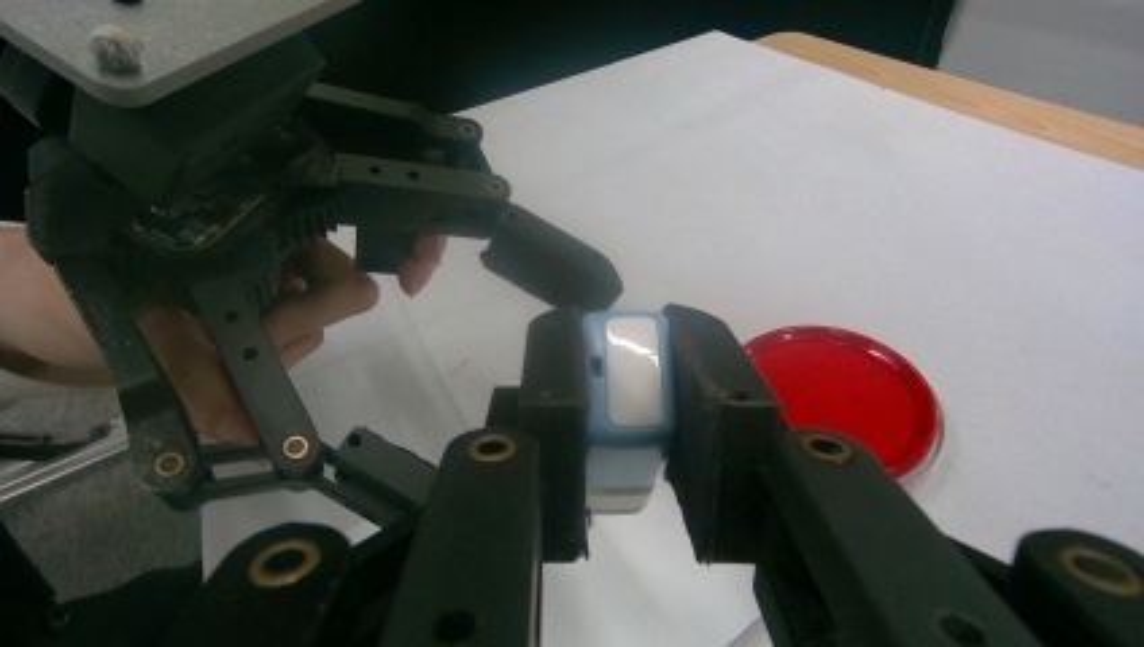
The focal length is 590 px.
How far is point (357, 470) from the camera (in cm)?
12.0
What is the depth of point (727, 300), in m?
0.29
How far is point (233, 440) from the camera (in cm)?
12.2
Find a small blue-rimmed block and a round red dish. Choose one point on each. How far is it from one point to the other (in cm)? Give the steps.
Small blue-rimmed block: at (624, 335), depth ≈ 9.4 cm
Round red dish: at (848, 384), depth ≈ 22.6 cm
Difference across the image ≈ 10.1 cm
Depth difference = 22.6 − 9.4 = 13.2 cm
Total distance = √(difference across the image² + depth difference²) = √(10.1² + 13.2²) = 16.6 cm
